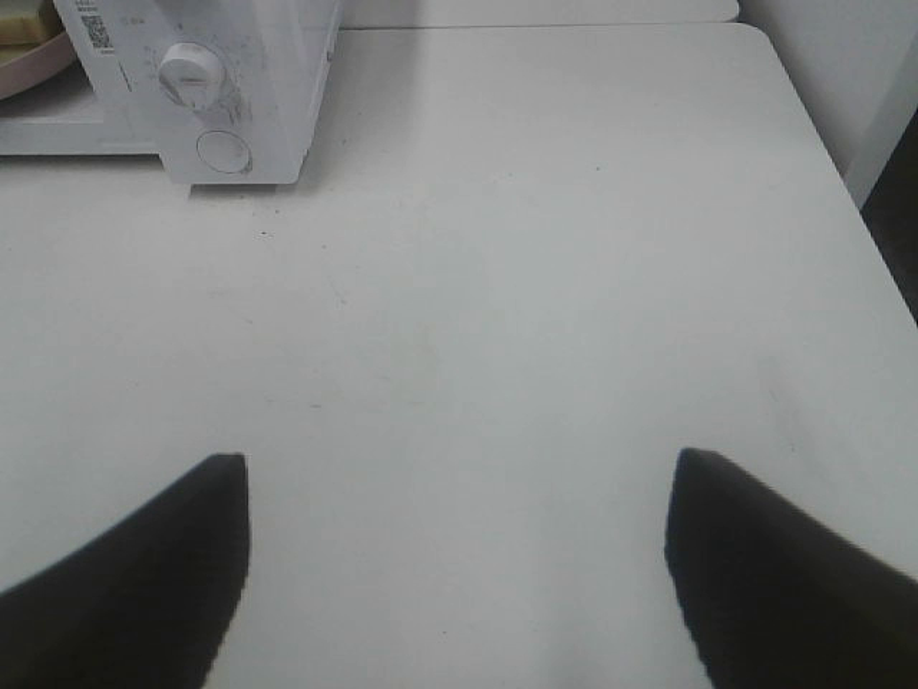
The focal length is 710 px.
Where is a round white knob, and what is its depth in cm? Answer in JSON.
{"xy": [192, 72], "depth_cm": 43.5}
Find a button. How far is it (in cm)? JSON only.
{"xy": [224, 151], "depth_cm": 49.9}
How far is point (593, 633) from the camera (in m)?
0.33
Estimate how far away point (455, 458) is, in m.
0.39
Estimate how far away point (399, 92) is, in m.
0.62
